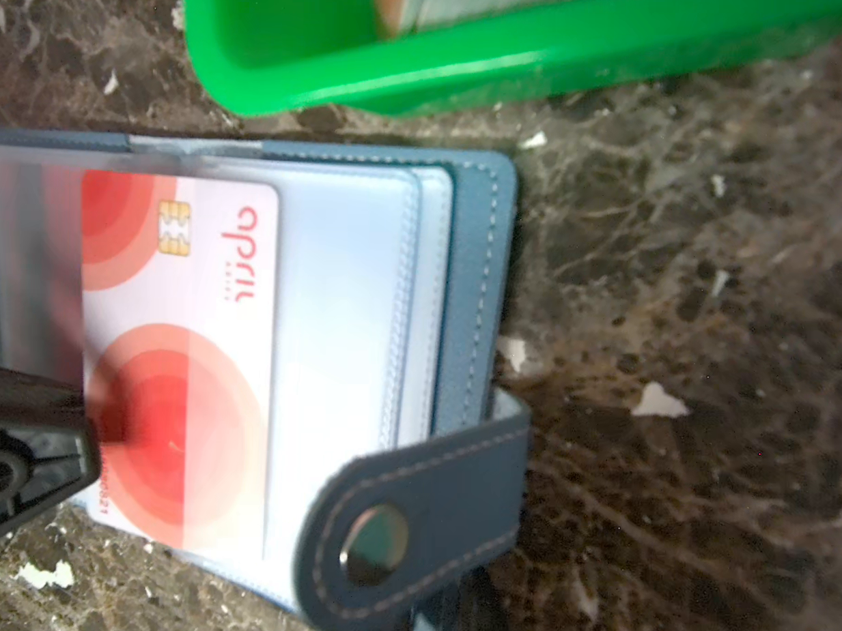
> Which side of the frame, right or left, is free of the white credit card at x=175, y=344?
Right.
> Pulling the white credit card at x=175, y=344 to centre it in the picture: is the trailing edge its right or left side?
Left.
